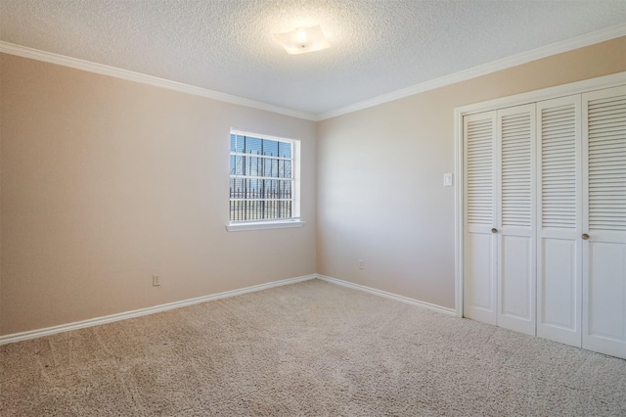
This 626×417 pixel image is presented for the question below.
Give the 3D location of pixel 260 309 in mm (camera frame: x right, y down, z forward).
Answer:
(-577, 1117, 3514)

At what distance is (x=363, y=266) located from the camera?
4301mm

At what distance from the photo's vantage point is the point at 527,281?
9.50ft

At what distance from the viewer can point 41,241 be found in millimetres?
2814

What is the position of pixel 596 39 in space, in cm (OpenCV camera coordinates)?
(222, -132, 250)

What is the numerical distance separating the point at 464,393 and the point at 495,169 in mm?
2053

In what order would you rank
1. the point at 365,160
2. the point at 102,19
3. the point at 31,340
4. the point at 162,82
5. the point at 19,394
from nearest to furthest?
the point at 19,394 < the point at 102,19 < the point at 31,340 < the point at 162,82 < the point at 365,160

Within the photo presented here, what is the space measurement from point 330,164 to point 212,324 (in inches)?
107

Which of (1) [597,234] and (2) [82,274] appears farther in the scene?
(2) [82,274]

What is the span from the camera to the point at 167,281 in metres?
3.53

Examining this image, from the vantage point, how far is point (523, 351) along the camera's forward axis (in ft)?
8.35

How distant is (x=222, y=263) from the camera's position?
3.96 meters

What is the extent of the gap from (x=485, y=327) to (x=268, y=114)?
3581 mm

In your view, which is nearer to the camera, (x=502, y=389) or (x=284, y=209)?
(x=502, y=389)

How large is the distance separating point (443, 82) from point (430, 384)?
2886 mm

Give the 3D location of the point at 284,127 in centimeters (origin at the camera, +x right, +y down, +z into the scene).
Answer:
(-41, -115, 456)

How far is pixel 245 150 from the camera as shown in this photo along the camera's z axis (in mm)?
4312

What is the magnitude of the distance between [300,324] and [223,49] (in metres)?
2.61

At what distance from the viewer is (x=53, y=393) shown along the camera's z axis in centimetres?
197

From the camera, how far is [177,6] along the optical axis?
84.5 inches

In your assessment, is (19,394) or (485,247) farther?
(485,247)

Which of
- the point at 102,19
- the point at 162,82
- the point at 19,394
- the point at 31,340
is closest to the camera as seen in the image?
the point at 19,394

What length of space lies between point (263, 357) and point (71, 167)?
2452mm
